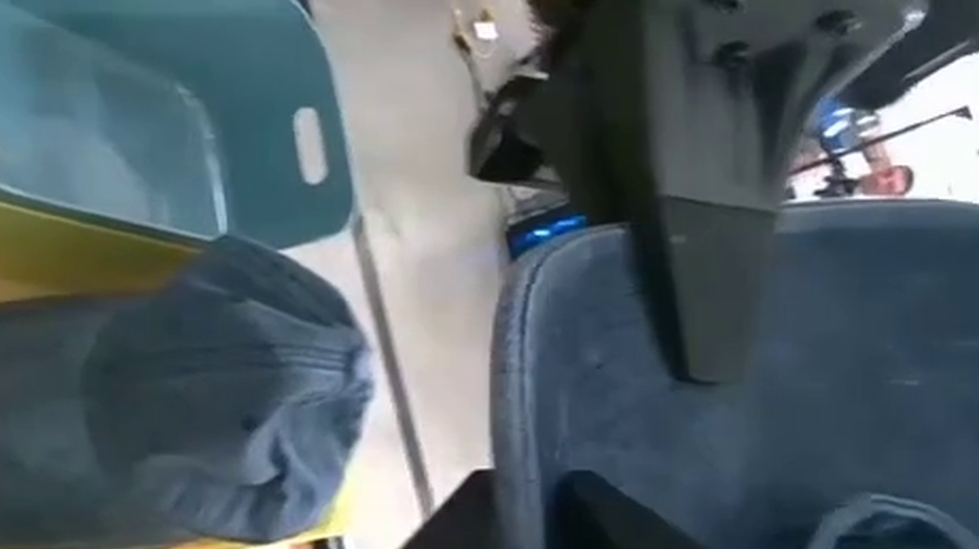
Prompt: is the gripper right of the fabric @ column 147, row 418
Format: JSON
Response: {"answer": true}

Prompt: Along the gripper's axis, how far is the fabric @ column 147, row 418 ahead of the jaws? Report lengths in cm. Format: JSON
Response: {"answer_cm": 21.5}

